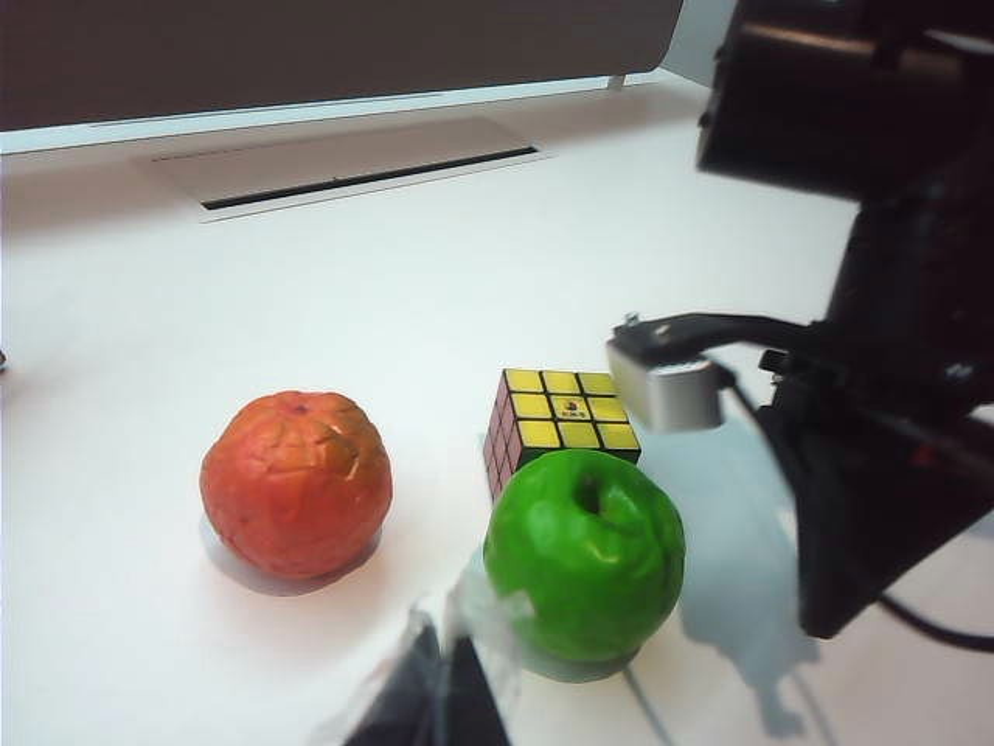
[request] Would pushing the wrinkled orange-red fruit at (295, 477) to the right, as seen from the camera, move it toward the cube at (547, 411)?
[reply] yes
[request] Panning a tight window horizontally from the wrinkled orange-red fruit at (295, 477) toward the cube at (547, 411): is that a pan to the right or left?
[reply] right
